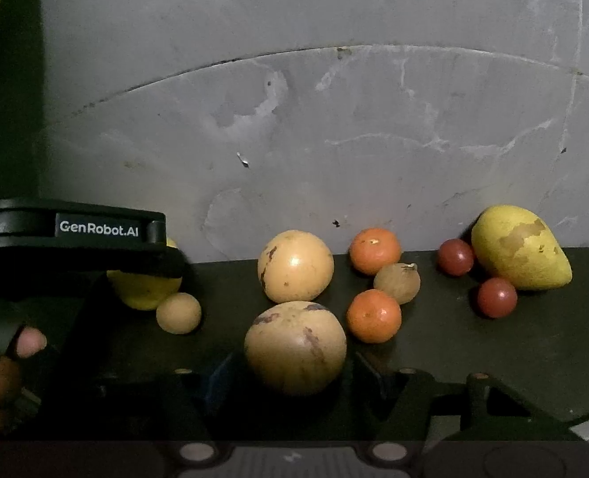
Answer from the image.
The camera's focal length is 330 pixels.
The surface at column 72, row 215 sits 0.109 m from the camera.
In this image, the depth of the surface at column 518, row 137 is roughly 0.154 m.
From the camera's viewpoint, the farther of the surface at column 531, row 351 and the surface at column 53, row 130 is the surface at column 53, row 130.
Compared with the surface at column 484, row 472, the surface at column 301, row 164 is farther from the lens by 0.153 m.
